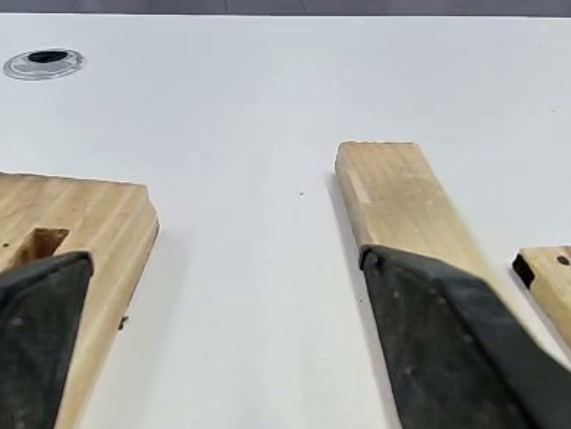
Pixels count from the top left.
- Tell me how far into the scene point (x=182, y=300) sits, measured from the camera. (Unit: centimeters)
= 15.9
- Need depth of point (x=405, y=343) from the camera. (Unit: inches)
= 3.3
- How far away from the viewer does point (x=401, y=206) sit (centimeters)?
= 18.8
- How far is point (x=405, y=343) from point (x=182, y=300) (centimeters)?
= 9.7
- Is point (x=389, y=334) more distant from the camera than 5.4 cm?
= Yes
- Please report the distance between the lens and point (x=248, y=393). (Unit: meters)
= 0.135
